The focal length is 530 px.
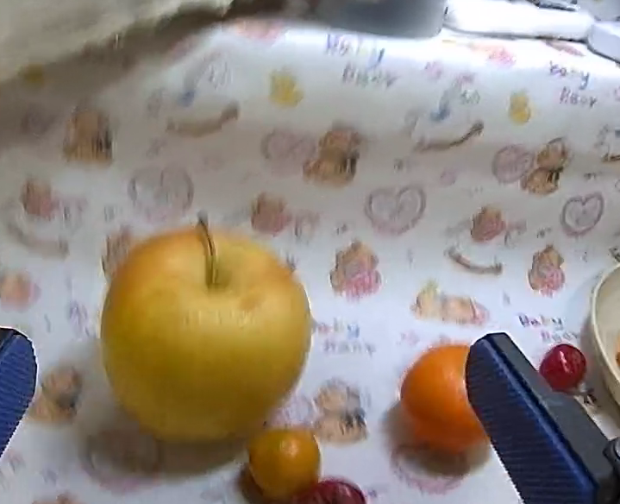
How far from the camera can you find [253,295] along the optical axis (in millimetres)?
199

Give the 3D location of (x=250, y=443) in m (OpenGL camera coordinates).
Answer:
(-0.024, -0.084, -0.221)

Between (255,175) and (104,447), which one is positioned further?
(255,175)

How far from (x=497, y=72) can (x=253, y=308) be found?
0.18 metres

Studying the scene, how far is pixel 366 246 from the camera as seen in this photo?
310mm

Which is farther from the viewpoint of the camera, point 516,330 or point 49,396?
point 516,330

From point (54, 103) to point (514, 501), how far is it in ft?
0.97

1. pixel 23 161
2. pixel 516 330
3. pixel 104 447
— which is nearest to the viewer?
pixel 104 447

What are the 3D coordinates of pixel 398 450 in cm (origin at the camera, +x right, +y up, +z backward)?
(4.1, -9.0, -22.6)

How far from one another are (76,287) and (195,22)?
0.16 meters

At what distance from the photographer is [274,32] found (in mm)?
247

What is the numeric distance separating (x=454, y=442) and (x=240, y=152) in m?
0.18

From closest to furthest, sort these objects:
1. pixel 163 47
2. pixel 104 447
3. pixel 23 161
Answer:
pixel 104 447
pixel 163 47
pixel 23 161

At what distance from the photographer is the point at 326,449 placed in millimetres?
224

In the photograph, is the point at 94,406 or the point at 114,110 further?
the point at 114,110

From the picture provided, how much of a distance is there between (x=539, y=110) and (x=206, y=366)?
22.6cm

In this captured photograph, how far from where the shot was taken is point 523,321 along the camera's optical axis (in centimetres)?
30.8

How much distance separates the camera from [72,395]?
0.23 metres

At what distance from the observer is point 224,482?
203mm

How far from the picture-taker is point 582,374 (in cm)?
25.3

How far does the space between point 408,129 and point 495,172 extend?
0.06 meters

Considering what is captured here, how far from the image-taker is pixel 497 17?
29.3 cm

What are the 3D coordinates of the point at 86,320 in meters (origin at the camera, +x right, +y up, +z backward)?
(-0.120, -0.040, -0.270)
